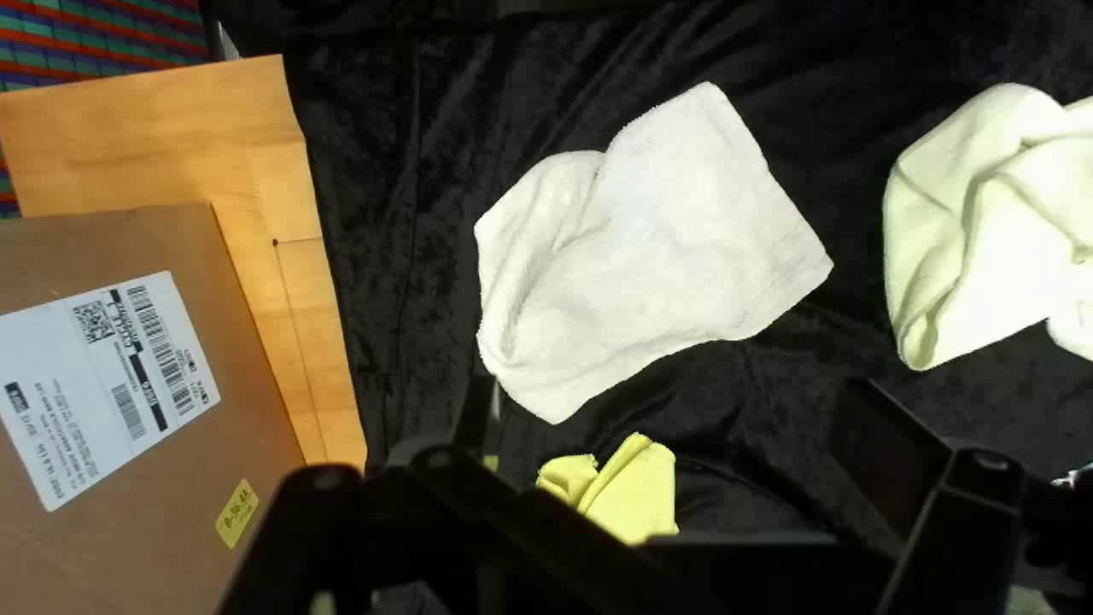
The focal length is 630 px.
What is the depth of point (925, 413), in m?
0.502
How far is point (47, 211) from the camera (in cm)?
53.5
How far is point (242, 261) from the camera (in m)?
0.529
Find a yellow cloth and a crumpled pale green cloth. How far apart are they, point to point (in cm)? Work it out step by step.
Yellow cloth: at (633, 503), depth ≈ 51.1 cm
Crumpled pale green cloth: at (1008, 222), depth ≈ 44.1 cm
Gap across the image ≈ 33.6 cm
Depth gap = 51.1 - 44.1 = 7.0 cm
Straight-line distance = √(gap across the image² + depth gap²) = √(33.6² + 7.0²) = 34.3 cm
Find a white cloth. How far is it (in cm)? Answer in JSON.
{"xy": [650, 257], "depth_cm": 45.5}
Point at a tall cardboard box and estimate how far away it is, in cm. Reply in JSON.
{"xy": [129, 410], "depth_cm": 38.3}
